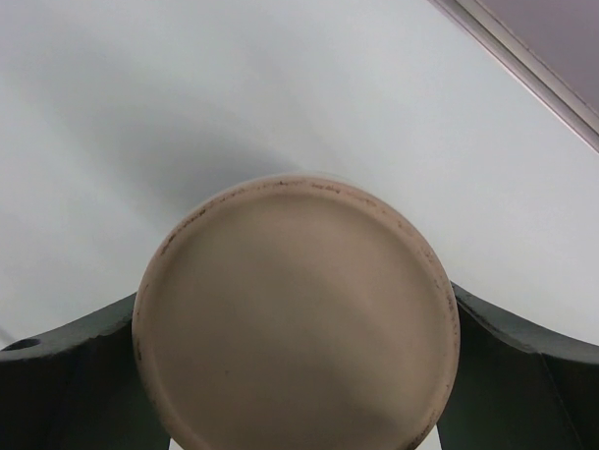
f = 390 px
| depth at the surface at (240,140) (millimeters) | 277 |
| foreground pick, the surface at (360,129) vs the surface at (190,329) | surface at (190,329) |
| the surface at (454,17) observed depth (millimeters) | 279 |
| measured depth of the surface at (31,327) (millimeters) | 284 |
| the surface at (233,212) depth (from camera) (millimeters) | 83 |
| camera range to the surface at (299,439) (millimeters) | 86 |
